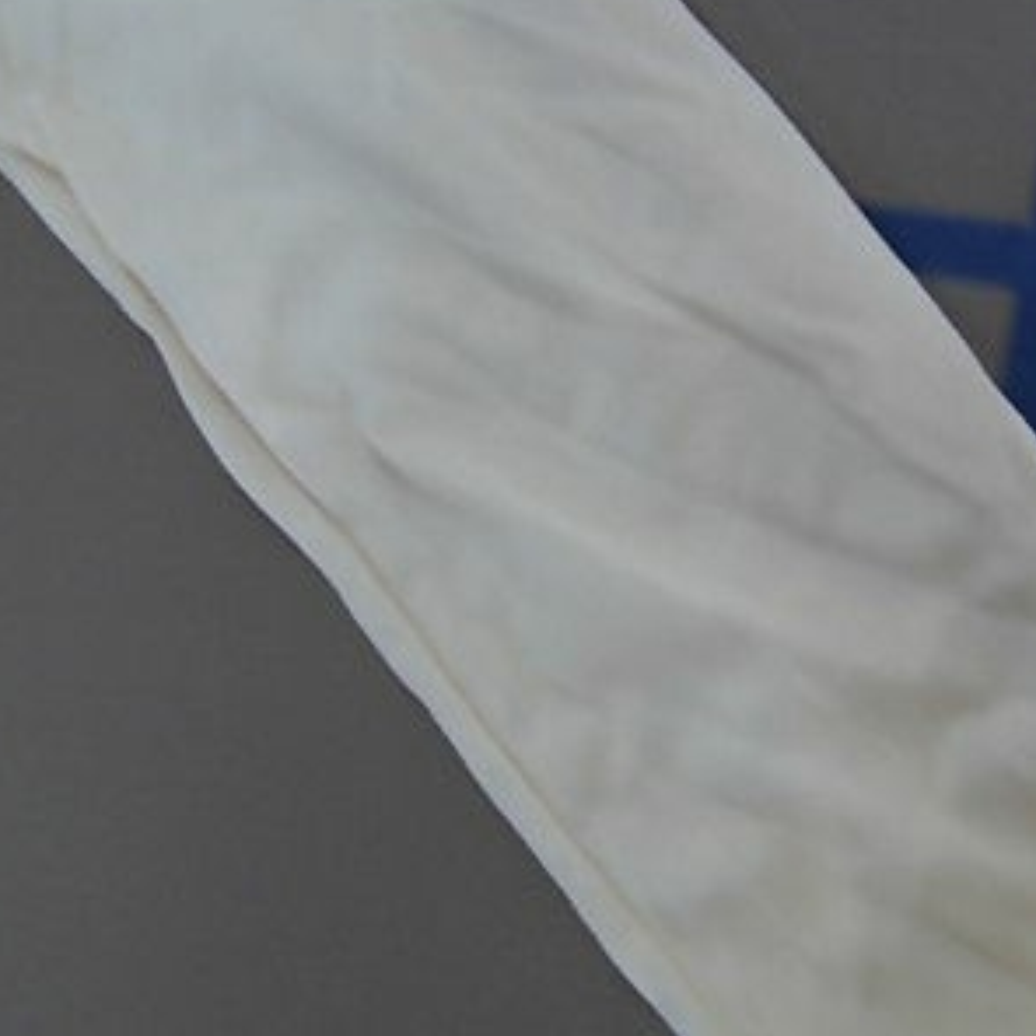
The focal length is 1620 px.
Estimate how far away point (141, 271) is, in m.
0.32
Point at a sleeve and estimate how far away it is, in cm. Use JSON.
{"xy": [967, 876], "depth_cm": 25.6}
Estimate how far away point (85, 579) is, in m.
0.32
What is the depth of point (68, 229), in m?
0.32
